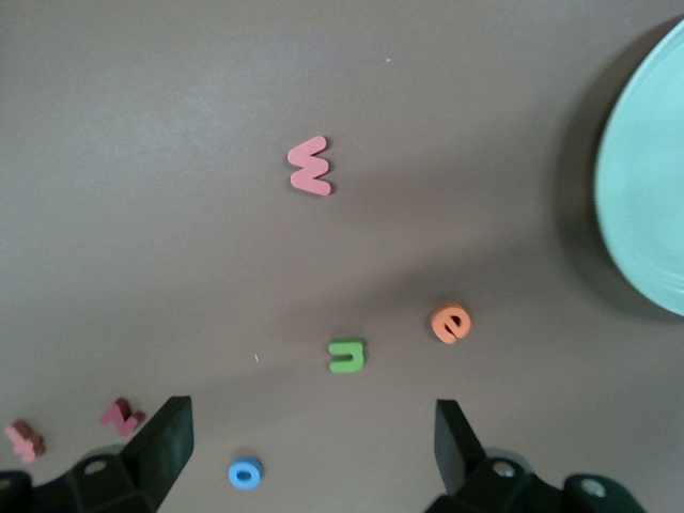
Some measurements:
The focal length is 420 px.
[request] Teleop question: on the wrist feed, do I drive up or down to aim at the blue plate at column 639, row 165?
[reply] Up
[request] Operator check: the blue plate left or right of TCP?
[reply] Right
